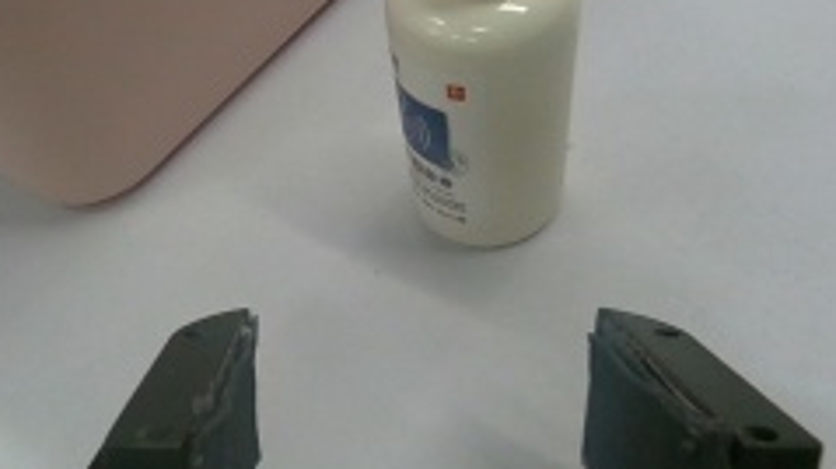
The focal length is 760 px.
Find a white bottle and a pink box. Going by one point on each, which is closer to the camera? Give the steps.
White bottle: at (480, 71), depth: about 11.5 cm
Pink box: at (40, 26), depth: about 13.8 cm
Compare the depths: 11.5 < 13.8
Closer: white bottle
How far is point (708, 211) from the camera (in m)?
0.151
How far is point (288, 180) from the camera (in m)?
0.173
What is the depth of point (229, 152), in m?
0.180
